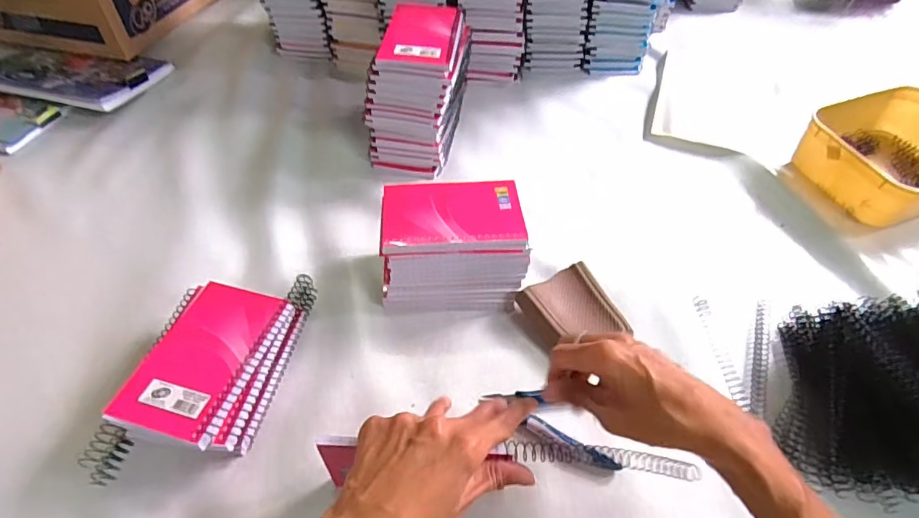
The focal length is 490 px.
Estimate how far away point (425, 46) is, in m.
0.568
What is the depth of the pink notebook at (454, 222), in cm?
46.7
